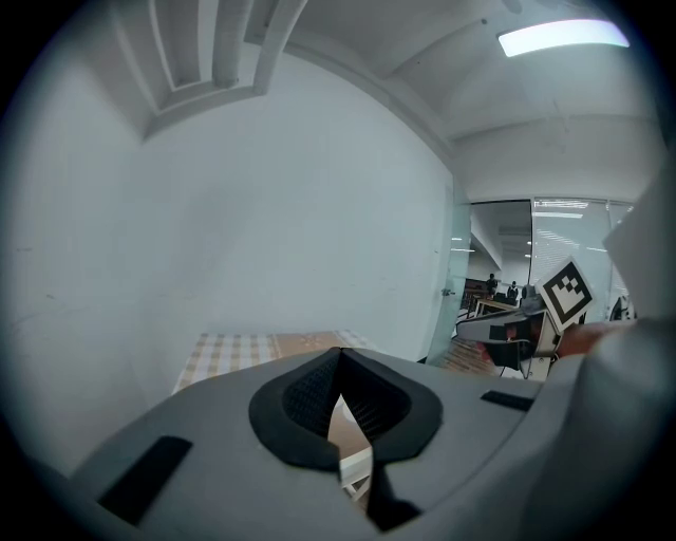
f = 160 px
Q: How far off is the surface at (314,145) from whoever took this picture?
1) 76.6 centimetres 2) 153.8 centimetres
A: 1
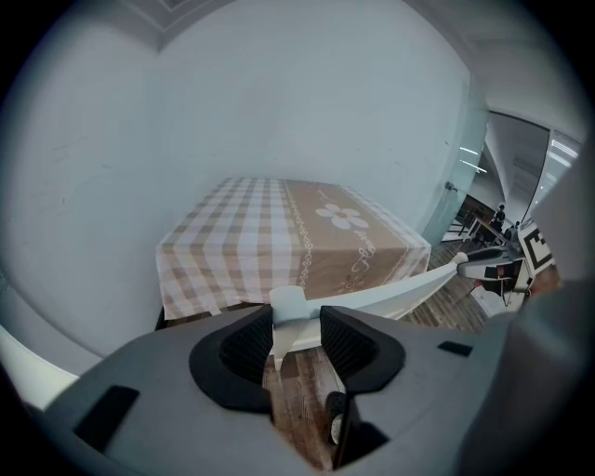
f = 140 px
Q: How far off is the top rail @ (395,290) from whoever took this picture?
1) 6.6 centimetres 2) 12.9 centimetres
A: 2
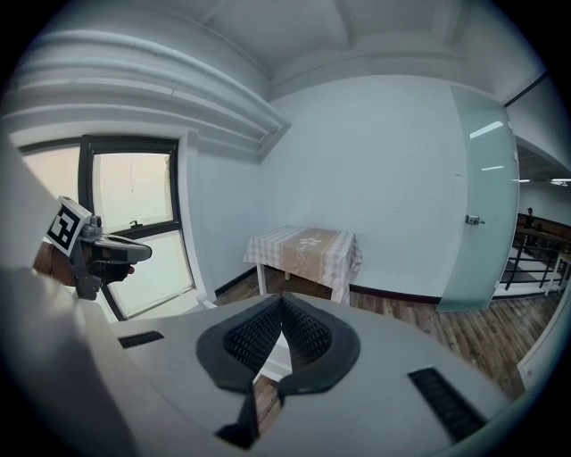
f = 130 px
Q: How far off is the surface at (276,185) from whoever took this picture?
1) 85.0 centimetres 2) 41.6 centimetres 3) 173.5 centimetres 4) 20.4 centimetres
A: 3
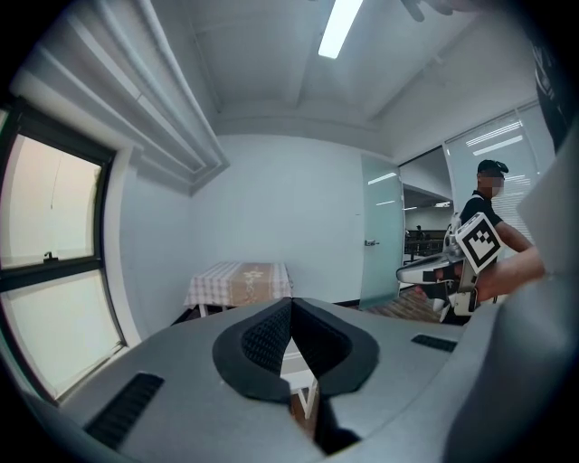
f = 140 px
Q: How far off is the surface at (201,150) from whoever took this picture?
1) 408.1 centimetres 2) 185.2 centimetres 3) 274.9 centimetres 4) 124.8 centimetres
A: 4
